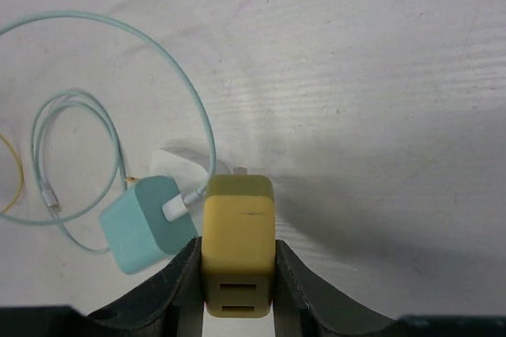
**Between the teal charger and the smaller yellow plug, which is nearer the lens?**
the smaller yellow plug

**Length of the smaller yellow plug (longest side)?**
5.3 centimetres

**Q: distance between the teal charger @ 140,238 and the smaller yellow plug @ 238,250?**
7.5 centimetres

